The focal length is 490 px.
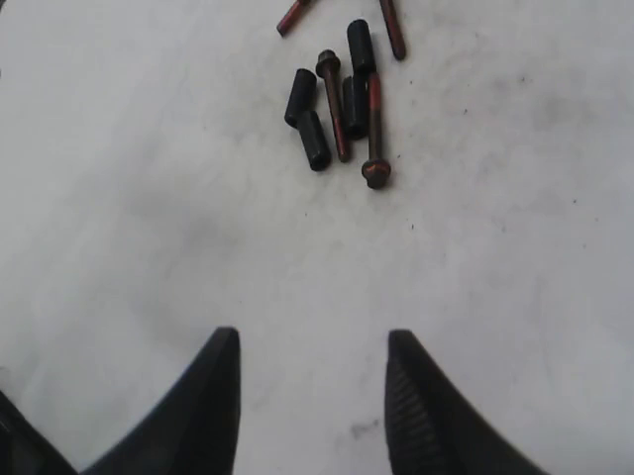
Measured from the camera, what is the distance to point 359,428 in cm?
25.3

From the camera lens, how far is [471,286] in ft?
0.801

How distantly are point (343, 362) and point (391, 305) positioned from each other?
41 millimetres

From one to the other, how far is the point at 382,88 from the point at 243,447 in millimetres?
218

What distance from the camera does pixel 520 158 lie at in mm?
252

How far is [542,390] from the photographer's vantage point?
226 mm

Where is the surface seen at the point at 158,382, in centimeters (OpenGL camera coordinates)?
(-10.1, -10.2, -31.0)

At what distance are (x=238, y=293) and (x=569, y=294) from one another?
0.580ft

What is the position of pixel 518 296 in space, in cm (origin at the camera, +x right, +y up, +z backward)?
(9.2, -3.7, -23.5)

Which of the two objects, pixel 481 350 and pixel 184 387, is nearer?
pixel 184 387

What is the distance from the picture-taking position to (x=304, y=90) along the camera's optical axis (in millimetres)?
312

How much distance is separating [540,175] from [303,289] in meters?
0.137

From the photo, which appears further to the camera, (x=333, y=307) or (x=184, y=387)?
(x=333, y=307)

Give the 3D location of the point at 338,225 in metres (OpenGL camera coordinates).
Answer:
(0.010, -0.004, -0.281)

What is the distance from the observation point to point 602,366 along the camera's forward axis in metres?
0.219

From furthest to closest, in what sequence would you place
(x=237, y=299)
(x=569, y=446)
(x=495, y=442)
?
(x=237, y=299) → (x=569, y=446) → (x=495, y=442)

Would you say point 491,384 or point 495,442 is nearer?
point 495,442

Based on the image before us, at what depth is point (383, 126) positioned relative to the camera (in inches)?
11.32

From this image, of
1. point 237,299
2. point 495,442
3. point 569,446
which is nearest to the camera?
point 495,442

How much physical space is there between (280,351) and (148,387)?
9.6cm

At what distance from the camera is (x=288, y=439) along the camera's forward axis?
0.266m

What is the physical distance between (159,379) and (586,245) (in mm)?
251

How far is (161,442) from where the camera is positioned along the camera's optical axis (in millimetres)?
80
